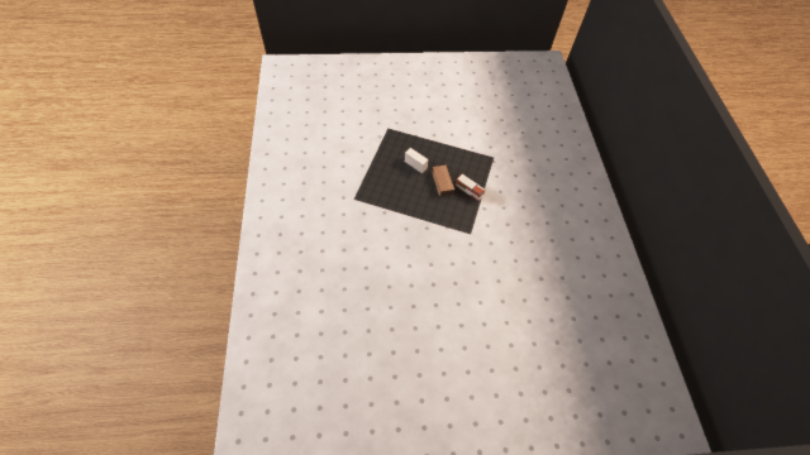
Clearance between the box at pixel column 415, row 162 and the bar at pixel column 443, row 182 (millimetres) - 16 millimetres
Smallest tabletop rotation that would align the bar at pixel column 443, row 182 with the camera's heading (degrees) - 16°
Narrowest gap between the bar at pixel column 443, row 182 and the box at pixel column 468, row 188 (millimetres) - 13 millimetres
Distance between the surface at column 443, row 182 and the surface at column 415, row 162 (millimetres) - 86 millimetres
